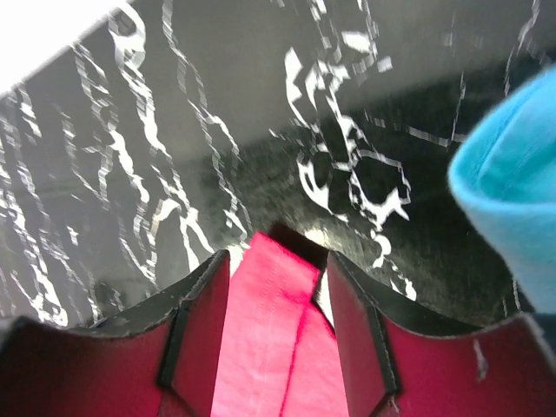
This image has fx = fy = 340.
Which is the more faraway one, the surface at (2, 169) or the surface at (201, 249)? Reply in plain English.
Farther: the surface at (2, 169)

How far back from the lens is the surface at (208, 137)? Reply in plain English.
Its depth is about 0.201 meters.

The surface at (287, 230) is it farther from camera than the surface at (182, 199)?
No

